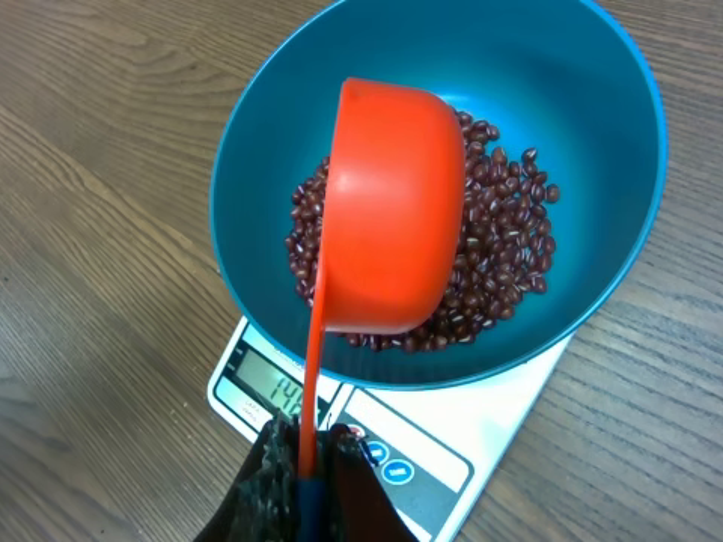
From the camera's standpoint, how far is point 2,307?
37.6cm

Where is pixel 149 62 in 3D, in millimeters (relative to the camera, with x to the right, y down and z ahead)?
(-177, -175, 393)

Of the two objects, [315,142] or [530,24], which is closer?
[530,24]

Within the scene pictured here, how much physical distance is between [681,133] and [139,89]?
0.377 meters

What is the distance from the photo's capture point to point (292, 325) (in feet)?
0.669

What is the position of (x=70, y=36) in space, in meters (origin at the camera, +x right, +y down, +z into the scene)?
(-0.277, -0.223, 0.439)

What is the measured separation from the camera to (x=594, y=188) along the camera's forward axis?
0.663 feet

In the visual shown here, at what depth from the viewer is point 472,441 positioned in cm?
22.6

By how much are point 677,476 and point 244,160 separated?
0.768 feet

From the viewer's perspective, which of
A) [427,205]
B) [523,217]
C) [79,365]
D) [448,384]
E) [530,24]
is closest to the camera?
[427,205]

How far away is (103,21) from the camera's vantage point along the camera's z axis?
1.405 ft

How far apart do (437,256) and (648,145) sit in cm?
9.5

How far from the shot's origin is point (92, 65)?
0.417 metres

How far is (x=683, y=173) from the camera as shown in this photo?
0.819ft

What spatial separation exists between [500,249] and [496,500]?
120 millimetres

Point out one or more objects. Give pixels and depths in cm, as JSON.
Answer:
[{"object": "orange scoop", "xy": [393, 213], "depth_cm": 10.7}]

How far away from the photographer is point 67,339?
34.6 cm

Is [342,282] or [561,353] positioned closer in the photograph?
[342,282]
